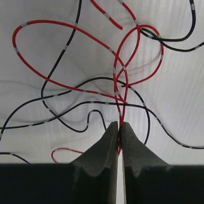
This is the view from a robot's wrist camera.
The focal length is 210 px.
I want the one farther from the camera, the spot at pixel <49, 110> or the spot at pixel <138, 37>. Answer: spot at pixel <49, 110>
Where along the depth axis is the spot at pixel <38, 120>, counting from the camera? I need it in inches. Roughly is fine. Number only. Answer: 7
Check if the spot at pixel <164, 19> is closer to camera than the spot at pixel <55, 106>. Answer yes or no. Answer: Yes.
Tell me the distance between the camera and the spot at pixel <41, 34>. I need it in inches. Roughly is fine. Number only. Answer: 5
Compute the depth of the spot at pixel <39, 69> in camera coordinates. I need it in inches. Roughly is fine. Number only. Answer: 6
